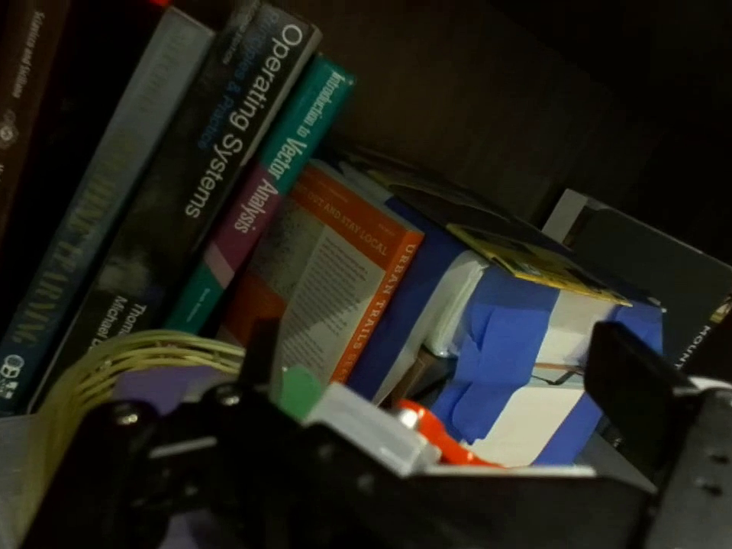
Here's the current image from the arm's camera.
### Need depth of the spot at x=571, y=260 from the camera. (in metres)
0.37m.

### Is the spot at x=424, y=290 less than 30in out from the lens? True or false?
True.

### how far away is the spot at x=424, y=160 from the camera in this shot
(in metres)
0.55m.

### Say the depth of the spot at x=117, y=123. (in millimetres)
241mm.

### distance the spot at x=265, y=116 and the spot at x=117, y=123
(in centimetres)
7cm.

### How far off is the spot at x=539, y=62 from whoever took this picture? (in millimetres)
559mm.

